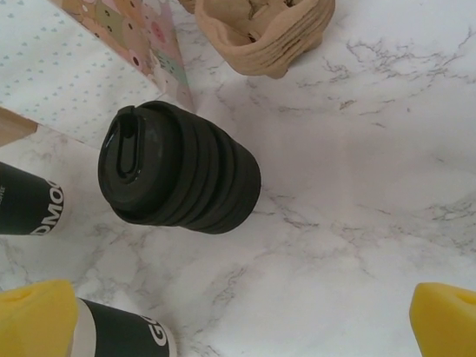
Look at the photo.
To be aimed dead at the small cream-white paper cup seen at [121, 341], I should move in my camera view down.
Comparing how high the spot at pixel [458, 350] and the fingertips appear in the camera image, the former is lower.
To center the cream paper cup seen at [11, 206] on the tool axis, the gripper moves 9.5 in left and 4.4 in down.
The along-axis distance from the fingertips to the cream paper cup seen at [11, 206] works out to 9.0 in.
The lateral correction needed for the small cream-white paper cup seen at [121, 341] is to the left.
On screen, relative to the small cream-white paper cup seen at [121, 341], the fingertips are higher.
